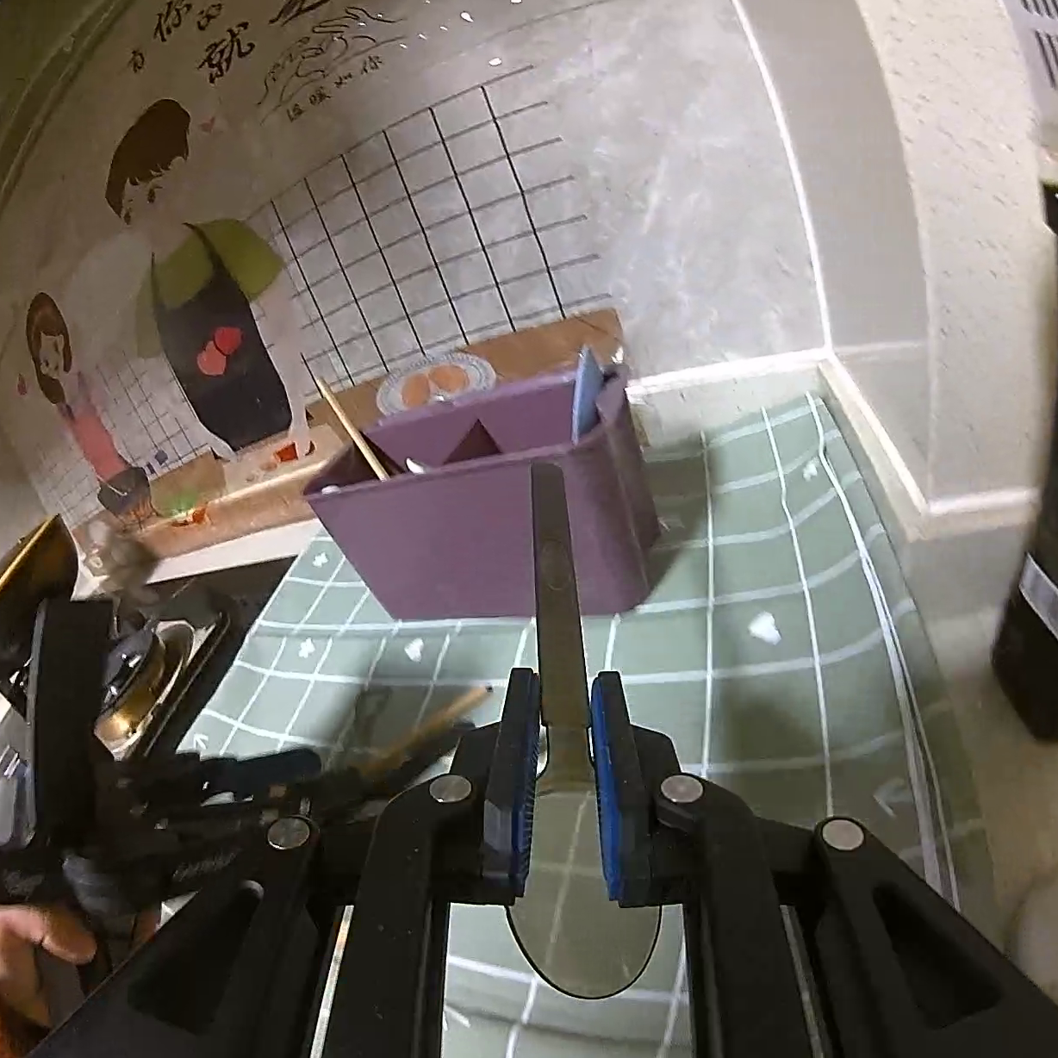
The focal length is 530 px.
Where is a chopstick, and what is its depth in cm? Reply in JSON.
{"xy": [369, 447], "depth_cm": 33.4}
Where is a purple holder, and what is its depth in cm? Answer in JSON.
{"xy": [440, 541], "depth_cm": 26.9}
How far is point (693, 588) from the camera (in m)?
0.273
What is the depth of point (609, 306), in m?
0.349
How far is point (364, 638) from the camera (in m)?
0.327
